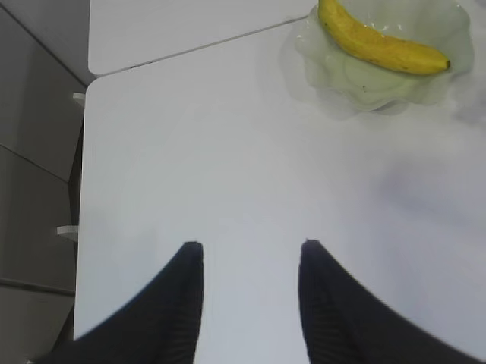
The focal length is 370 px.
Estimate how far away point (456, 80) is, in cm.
49.6
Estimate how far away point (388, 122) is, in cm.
49.2
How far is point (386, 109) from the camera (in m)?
0.501
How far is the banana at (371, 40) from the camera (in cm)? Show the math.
Physical size ≈ 17.7 cm
Edge pixels: (318, 14), (436, 73)
Size in pixels = √((436 - 318)² + (73 - 14)²) = 132 px
Distance = focal length · physical size / size in pixels = 370 · 17.7 / 132 = 49.6 cm
